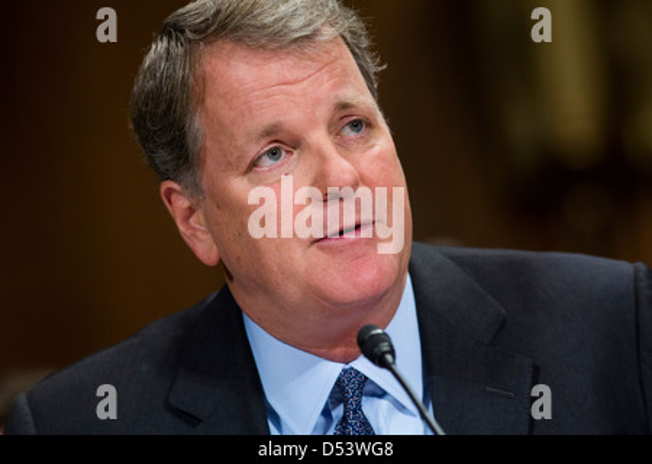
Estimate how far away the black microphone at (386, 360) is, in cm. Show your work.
Edge pixels: (370, 324), (434, 434)
Real size across the line of sight: about 8.0 cm
Size in pixels = sqrt((434 - 370)^2 + (434 - 324)^2) = 127 px
Focal length: about 3160 px
Depth = focal length * real size / size in pixels = 3160 * 8.0 / 127 = 199.1 cm
